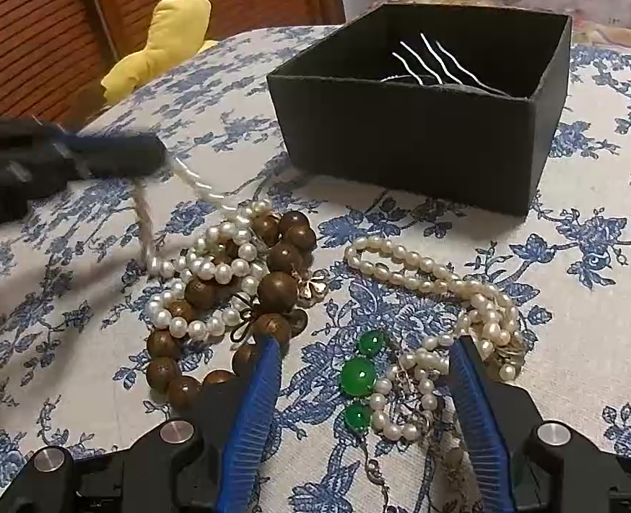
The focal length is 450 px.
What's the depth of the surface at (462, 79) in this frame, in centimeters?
26.1 cm.

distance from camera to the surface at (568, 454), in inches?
2.5 in.

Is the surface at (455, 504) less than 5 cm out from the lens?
Nope.

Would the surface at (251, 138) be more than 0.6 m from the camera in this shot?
Nope.

